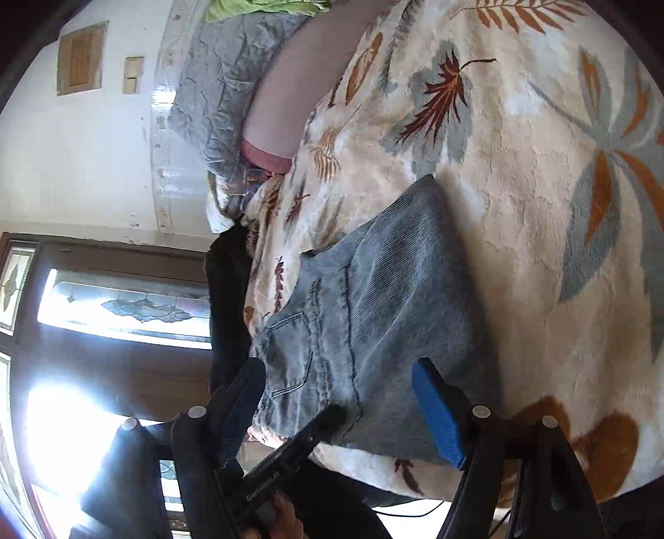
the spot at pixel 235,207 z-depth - 0.85 m
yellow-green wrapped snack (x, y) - not in this picture
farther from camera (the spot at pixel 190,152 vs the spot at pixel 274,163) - the spot at pixel 190,152
